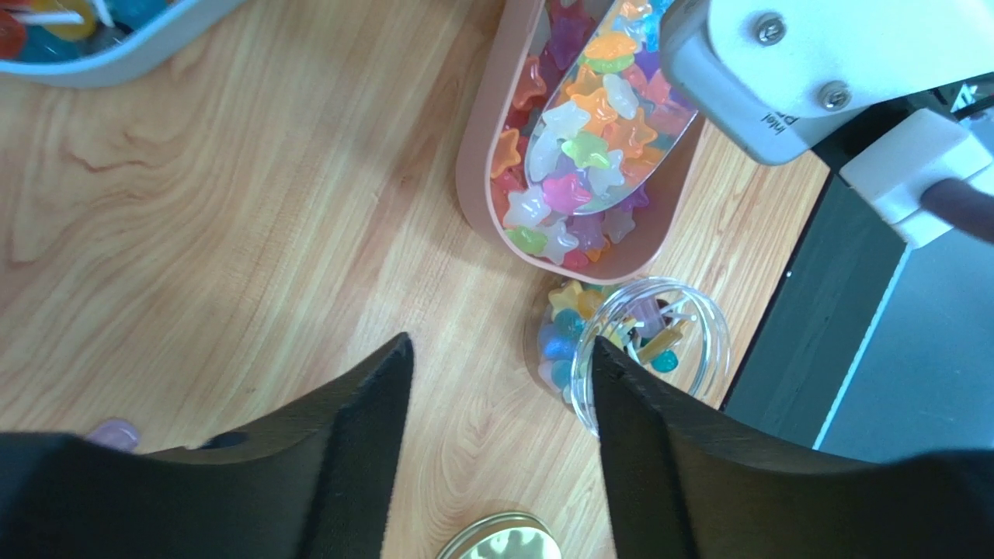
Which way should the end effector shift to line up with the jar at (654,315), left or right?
right
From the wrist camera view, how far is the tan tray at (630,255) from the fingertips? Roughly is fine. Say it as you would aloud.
thirteen centimetres
